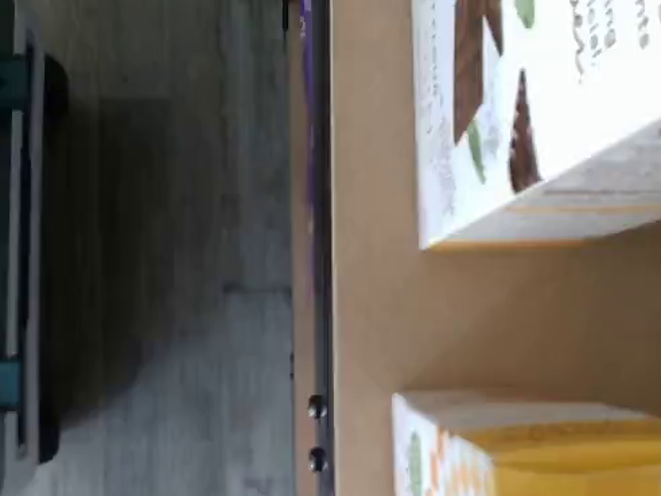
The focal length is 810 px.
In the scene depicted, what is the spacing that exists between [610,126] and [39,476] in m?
0.97

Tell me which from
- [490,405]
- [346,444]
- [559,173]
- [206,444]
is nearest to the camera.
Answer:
[559,173]

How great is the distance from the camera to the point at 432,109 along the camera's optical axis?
23.9 centimetres

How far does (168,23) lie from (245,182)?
0.23 m

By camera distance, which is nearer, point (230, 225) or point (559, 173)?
point (559, 173)

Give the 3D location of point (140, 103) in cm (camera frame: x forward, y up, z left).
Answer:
(102.0, 18.1, 23.8)

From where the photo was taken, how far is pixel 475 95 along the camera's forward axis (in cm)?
18.5

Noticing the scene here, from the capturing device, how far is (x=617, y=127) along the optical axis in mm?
114

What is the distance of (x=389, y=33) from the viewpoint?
0.929ft

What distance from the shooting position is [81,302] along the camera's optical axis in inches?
38.82

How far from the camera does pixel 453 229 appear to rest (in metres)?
0.22

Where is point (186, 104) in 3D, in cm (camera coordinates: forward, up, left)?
(102.4, 18.0, 18.1)

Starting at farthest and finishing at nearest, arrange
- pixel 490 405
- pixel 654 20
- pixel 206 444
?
pixel 206 444
pixel 490 405
pixel 654 20

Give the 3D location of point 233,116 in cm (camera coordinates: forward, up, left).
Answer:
(102.6, 16.6, 12.3)

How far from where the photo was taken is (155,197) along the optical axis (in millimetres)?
1007

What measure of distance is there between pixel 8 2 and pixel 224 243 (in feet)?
1.33

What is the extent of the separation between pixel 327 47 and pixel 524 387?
0.14 meters

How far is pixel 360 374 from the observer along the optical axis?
0.27 meters

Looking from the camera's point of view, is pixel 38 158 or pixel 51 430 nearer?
pixel 38 158

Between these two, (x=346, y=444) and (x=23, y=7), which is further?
(x=23, y=7)

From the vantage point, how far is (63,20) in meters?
1.03

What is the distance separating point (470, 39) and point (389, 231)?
0.10 meters

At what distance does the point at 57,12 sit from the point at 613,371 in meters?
0.93
